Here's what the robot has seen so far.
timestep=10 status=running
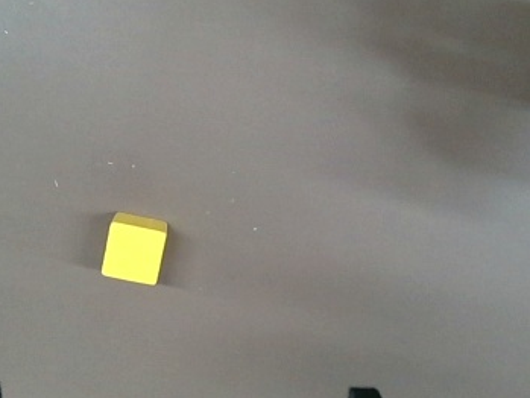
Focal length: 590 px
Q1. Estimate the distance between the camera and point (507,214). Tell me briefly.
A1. Roughly 60.2 centimetres from the viewpoint.

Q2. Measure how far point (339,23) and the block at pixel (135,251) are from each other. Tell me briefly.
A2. 27.9 centimetres or so.

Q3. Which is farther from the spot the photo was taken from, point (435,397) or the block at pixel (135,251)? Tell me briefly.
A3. Point (435,397) is deeper.

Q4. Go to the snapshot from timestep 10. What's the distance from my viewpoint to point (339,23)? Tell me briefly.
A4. Somewhere near 54.7 centimetres.

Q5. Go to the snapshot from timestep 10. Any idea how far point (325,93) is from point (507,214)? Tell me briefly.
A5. 22.2 centimetres

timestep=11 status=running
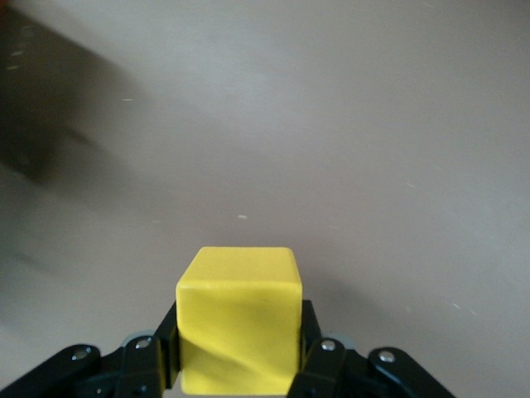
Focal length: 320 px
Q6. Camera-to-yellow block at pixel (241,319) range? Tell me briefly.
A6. The depth is 12.6 centimetres.

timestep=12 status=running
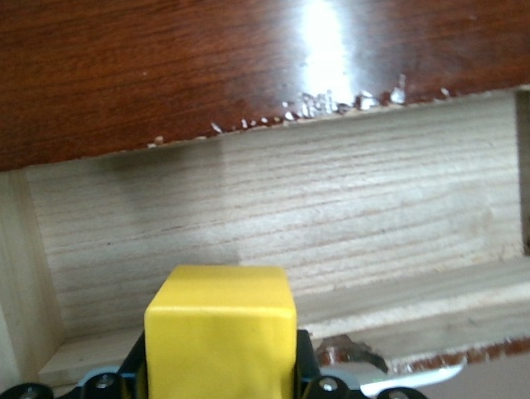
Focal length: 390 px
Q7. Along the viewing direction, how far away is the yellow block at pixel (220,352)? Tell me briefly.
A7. 12.6 centimetres or so.

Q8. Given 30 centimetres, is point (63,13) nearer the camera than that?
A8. Yep

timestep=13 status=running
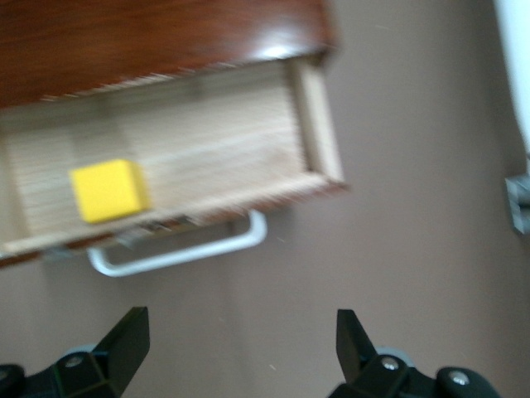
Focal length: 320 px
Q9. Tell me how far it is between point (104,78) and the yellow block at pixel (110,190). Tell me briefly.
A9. I get 9.3 centimetres.

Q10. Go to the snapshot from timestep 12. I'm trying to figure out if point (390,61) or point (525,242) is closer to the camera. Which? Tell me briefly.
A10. Point (390,61), by the look of it.

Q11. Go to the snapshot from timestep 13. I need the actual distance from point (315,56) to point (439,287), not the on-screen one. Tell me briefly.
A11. Roughly 40.2 centimetres in a straight line.

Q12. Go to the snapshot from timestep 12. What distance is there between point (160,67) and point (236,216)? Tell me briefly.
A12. About 11.1 centimetres.

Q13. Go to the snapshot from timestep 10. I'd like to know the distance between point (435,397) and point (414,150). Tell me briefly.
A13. Roughly 26.0 centimetres in a straight line.

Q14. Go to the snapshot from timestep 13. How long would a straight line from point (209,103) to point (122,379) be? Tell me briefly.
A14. 27.5 centimetres or so.

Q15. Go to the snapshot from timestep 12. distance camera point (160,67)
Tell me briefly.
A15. Depth: 13.8 centimetres.

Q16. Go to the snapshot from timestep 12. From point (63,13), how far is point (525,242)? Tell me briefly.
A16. 28.1 centimetres

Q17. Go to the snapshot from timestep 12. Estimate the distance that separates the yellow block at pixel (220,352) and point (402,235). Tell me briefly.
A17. approx 15.6 centimetres

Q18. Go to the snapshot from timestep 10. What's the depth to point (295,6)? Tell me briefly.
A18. Point (295,6) sits about 53.9 centimetres away.

